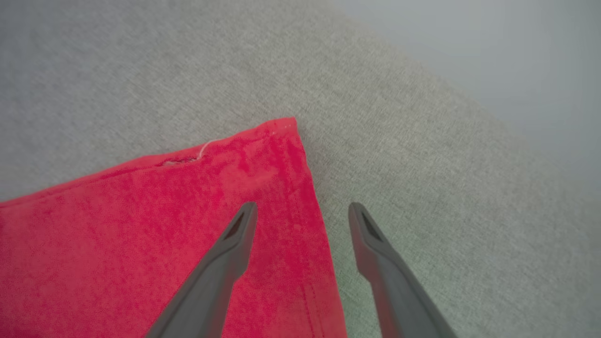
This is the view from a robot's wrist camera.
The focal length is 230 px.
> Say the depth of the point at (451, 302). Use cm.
About 14.7 centimetres.
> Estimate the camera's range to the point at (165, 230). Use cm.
I'd estimate 13.7 centimetres.
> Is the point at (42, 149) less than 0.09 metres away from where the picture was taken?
no
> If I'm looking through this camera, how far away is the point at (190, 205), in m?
Approximately 0.140 metres.
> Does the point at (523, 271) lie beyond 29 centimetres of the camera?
no
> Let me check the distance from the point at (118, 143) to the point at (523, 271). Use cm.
Somewhere around 29.1 centimetres.
